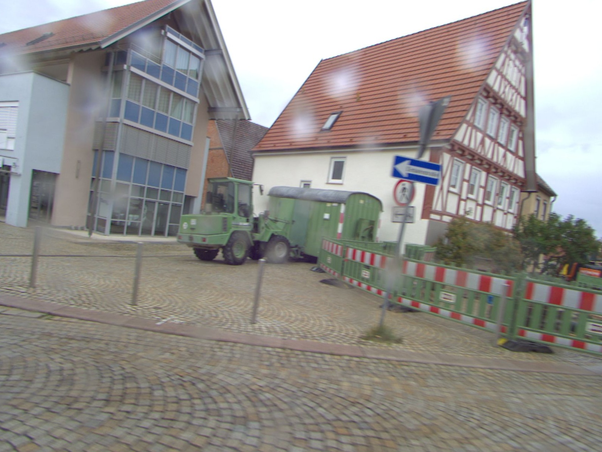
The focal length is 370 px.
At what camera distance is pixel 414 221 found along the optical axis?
6991mm

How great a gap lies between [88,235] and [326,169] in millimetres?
12985

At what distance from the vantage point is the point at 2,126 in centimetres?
1965

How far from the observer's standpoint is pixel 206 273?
9254 mm

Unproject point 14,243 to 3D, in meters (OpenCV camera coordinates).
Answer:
(-8.96, 0.53, 11.36)

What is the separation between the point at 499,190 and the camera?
18196 millimetres

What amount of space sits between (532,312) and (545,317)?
189mm

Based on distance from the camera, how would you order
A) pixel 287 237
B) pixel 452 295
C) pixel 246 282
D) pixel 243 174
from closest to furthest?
pixel 246 282
pixel 452 295
pixel 287 237
pixel 243 174

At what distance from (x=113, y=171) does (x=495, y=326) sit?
65.1ft

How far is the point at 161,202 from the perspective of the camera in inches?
901

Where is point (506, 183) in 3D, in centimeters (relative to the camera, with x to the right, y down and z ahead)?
(1009, -199, 1856)

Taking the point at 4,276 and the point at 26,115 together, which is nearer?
the point at 4,276

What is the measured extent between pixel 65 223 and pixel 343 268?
17.5 meters

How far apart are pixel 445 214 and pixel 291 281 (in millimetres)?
8279

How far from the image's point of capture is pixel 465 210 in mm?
15974

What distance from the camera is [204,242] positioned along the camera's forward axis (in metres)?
10.6

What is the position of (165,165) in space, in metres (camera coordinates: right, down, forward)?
(-8.35, -3.58, 22.75)

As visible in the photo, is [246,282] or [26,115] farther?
[26,115]

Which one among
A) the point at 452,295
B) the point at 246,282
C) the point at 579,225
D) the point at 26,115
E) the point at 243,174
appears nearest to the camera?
the point at 246,282

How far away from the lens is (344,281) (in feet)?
30.4

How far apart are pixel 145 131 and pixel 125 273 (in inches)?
602

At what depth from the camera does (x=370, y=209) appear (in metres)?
13.6

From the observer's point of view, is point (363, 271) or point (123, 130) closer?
point (363, 271)
